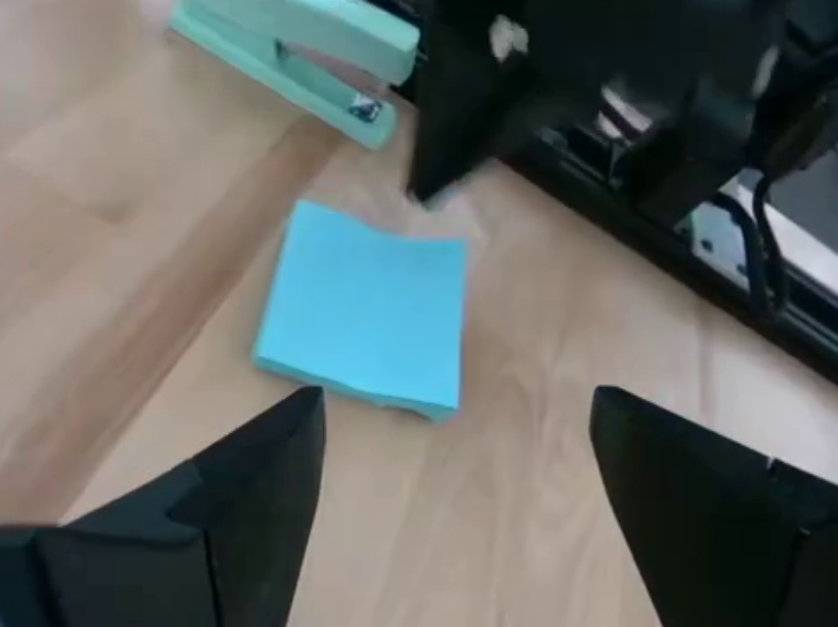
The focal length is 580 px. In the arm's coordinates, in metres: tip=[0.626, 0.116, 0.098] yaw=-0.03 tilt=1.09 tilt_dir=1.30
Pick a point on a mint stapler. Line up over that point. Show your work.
Mint stapler: at (296, 50)
Going straight down, the gripper lands at: (304, 546)
Gap right in the image ≈ -0.040 m
Gap up in the image ≈ 0.219 m
Image right, in the arm's axes = (cos(yaw), sin(yaw)) = (cos(-0.03), sin(-0.03)) = (1.000, -0.030)
Image up, in the arm's axes = (-sin(yaw), cos(yaw)) = (0.030, 1.000)
Move = gap right × image right + gap up × image up = -0.040 × (1.000, -0.030) + 0.219 × (0.030, 1.000) = (-0.033, 0.220) m
Goal = tip + move = (0.626, 0.116) + (-0.033, 0.220) = (0.593, 0.336) m
Length of the move = √((-0.033)² + 0.220²) = 0.222 m
Lined up before moving (within 0.02 m)? 0.222 ≥ 0.02, so no
